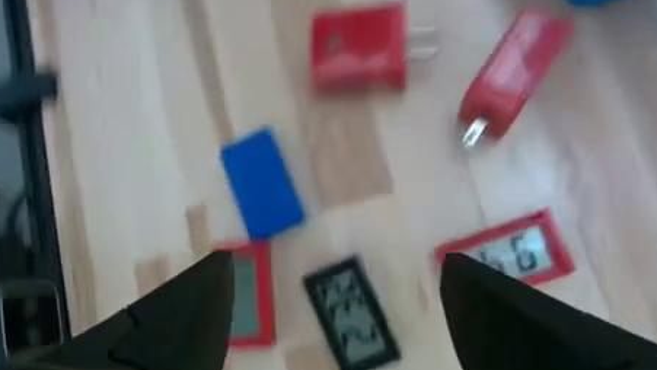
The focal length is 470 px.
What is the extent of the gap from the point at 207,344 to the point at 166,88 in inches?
10.84

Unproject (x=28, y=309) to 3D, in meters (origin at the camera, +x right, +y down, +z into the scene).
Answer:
(-0.185, 0.077, 0.276)

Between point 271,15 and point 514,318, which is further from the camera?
point 271,15

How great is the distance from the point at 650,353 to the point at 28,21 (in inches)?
17.02

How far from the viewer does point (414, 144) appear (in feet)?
0.938

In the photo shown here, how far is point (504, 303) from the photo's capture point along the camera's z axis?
81 millimetres

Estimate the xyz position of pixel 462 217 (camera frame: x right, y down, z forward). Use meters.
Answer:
(0.075, 0.019, 0.274)

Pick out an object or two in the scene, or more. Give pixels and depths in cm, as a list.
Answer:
- blue block (262, 184): 28.1 cm
- red stick (513, 64): 23.9 cm
- red plug (360, 45): 27.5 cm

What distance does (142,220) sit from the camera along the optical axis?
0.308m

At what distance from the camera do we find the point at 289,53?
1.021 feet

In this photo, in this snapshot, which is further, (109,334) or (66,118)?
(66,118)

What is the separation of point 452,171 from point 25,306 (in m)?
0.270

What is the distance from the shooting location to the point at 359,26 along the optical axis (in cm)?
27.8

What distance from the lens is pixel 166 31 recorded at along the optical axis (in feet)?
1.086

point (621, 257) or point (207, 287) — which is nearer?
point (207, 287)

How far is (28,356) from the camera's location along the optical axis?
0.871 ft

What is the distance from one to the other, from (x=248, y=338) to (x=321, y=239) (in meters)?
0.072

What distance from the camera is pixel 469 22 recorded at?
29.4cm
